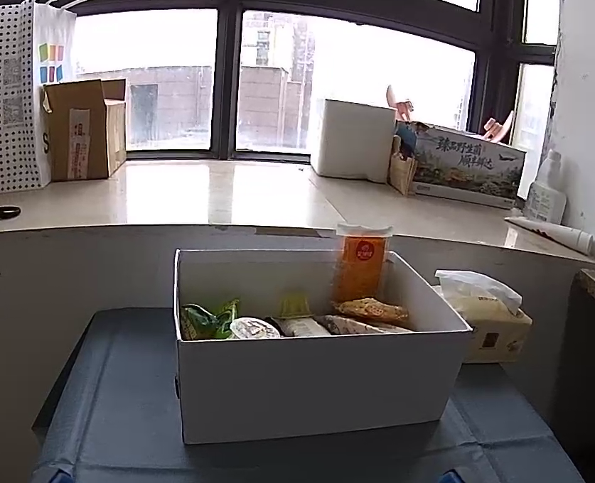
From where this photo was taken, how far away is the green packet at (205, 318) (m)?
about 0.466 m

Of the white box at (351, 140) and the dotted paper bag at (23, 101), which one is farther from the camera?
the white box

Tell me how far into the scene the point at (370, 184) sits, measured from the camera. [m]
about 0.991 m

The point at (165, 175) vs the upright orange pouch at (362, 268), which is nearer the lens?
the upright orange pouch at (362, 268)

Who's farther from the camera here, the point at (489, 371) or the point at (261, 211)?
the point at (261, 211)

